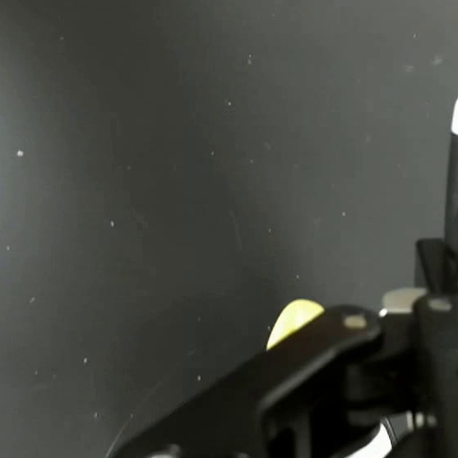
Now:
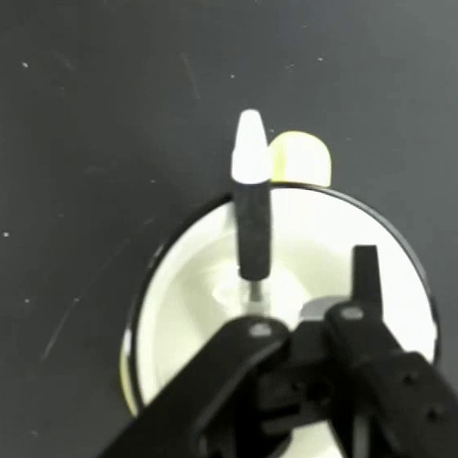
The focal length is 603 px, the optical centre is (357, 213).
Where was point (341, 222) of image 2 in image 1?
hidden
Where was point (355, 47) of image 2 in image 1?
[375, 202]
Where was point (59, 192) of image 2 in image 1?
[127, 327]
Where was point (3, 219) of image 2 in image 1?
[85, 348]
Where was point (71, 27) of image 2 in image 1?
[149, 193]
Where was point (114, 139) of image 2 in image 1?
[173, 283]
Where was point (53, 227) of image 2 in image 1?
[120, 355]
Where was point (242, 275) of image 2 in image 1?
hidden
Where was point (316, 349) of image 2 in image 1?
on the gripper
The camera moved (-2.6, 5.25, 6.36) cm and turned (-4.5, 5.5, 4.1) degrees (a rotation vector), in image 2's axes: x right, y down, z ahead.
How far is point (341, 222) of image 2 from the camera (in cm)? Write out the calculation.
In image 1: hidden, so can't triangulate
Depth by eye: about 19.3 cm
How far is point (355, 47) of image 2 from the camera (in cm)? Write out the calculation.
In image 1: (375, 202)
Lens distortion: small
With the camera's turn undone = (375, 202) rotated by (4.5, -5.5, -4.1) degrees = (314, 155)
Parallax in y = 155 - 47 = 108 px
Pixels from centre = 155 - 213 = -58 px
Depth = (focal length * move down - pixels from centre * move ahead) / parallax = (603 * 5.25 - (-58) * 6.36) / 108 = (3165.75 - (-368.88)) / 108 = 3534.63 / 108 = 32.7 cm
